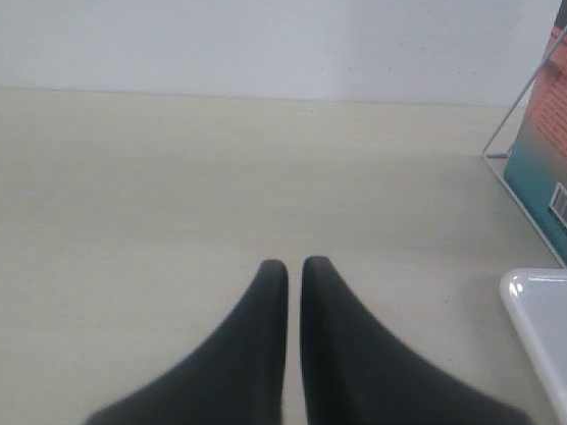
> depth of the red-and-teal cover @ (557, 155)
About 0.435 m
> Is it the point at (548, 269) or the point at (411, 44) that's closer to the camera?
The point at (548, 269)
> Nearer to camera: the point at (358, 282), or the point at (141, 355)?
The point at (141, 355)
> Is the camera more than 0.19 m away from the point at (291, 411)? Reply YES or NO.
YES
> Does the point at (546, 420) lie beyond 0.2 m of the camera? Reply YES or NO.
YES
> I want to know how far the point at (546, 420) is from the red-and-teal cover @ (557, 155).
About 0.230 m
